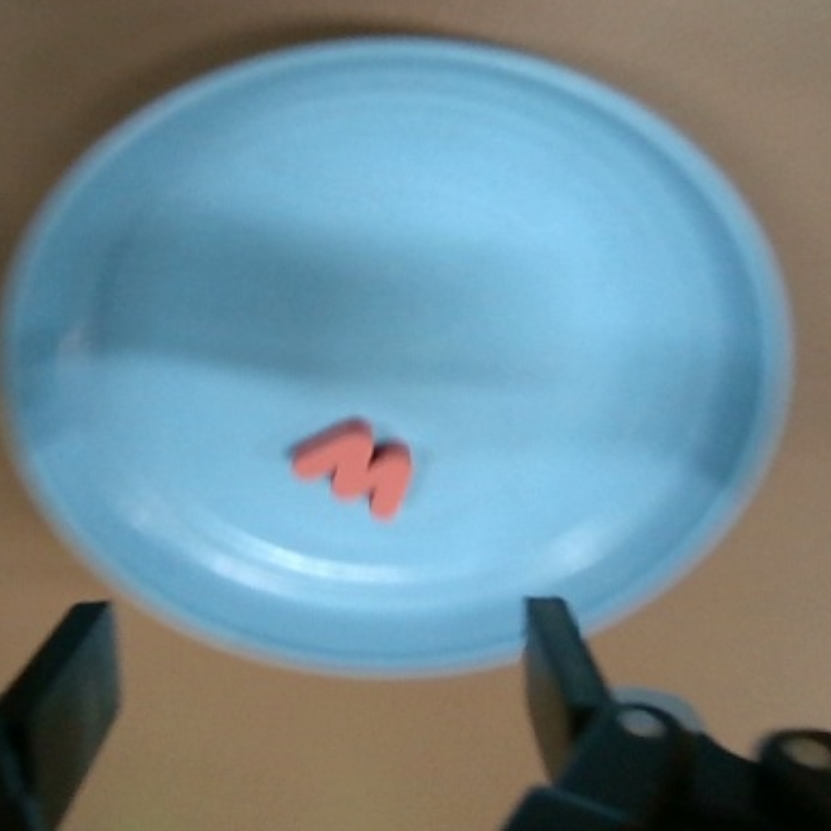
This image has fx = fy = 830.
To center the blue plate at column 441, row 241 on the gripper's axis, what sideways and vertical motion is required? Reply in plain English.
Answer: Translate 28mm right and 73mm up.
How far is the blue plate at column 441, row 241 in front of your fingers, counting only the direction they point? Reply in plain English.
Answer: Around 56mm to go.
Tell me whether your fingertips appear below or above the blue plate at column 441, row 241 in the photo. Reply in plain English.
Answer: In the photo, the fingertips are below the blue plate at column 441, row 241.
